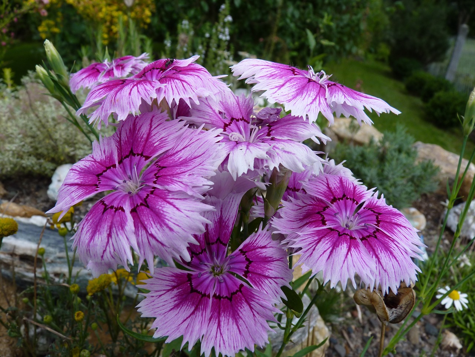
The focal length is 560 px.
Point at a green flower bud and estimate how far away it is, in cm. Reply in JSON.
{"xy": [56, 64], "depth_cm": 17.2}
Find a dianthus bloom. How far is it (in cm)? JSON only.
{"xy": [141, 192], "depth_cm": 12.4}
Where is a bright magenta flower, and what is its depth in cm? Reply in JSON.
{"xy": [308, 91], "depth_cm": 13.3}
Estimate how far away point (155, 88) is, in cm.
12.6
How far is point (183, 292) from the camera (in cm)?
12.9
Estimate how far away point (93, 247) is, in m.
0.12
